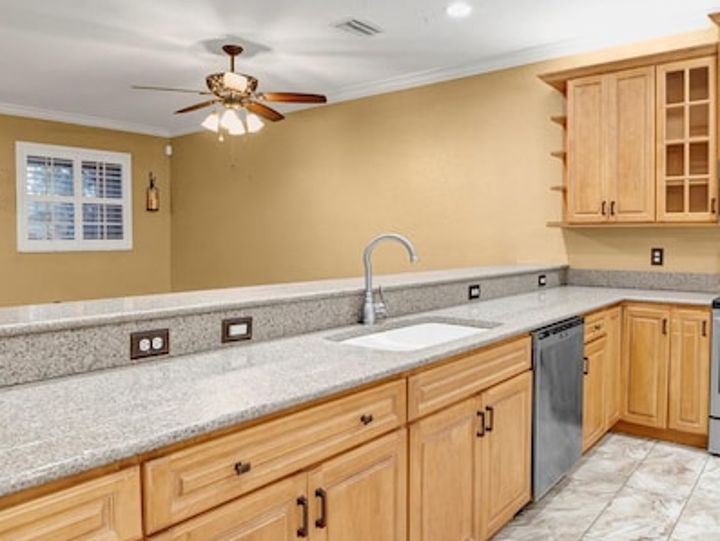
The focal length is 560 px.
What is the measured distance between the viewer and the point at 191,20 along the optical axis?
3.73 metres

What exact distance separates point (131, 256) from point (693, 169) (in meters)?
6.40

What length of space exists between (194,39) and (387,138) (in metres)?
1.93

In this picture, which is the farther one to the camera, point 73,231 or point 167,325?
point 73,231

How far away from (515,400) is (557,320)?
0.52 meters

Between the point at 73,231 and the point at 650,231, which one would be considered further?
the point at 73,231

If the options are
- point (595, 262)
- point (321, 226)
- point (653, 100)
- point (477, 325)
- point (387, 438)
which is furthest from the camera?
point (321, 226)

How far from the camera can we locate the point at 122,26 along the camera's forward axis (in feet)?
12.6

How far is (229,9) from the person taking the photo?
3553 millimetres

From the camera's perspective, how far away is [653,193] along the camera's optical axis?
3.56 metres

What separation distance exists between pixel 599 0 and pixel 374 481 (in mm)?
3190

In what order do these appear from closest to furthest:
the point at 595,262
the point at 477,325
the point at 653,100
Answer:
the point at 477,325 < the point at 653,100 < the point at 595,262

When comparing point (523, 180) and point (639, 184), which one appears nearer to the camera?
point (639, 184)

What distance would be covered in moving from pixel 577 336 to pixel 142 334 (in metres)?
2.09

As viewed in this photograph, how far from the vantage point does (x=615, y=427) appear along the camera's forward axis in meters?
3.66

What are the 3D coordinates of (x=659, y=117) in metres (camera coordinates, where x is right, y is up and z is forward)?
(1.94, 0.99, 3.49)

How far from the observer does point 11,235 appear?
6.18m

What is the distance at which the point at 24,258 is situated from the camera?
20.6 feet

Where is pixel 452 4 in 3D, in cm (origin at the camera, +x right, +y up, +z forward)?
(59, 168, 344)

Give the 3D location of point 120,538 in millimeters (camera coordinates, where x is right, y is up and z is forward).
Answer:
(-465, -521, 1140)

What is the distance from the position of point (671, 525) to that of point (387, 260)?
3.29 meters

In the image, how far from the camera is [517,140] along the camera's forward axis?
4416 mm

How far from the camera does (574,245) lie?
4.24 metres
